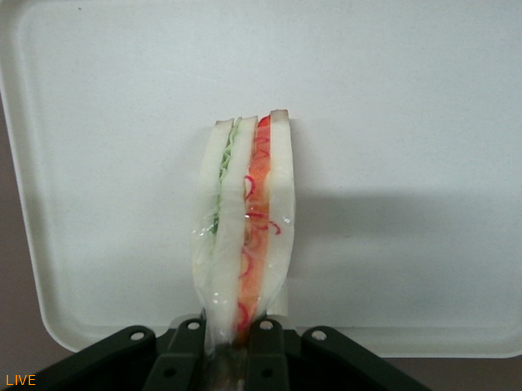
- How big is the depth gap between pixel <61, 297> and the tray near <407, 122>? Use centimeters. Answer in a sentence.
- Relative to the tray near <407, 122>, pixel <61, 297> is further back by 3.8 cm.
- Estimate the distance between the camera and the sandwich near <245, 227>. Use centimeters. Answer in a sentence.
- The sandwich near <245, 227> has a depth from the camera of 13.7 cm.
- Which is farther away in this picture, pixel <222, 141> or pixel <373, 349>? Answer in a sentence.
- Between pixel <222, 141> and pixel <373, 349>, the one lying at greater depth is pixel <373, 349>.
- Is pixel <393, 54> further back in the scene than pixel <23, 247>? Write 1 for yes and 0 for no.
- 0
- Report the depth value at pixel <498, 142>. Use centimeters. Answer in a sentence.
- From the lens, pixel <498, 142> is about 21.3 cm away.
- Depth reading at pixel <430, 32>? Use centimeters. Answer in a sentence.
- The camera is separated from pixel <430, 32> by 20.2 cm.
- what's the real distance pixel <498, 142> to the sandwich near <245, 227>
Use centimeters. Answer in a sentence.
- From pixel <498, 142> to the sandwich near <245, 227> it is 19.1 cm.
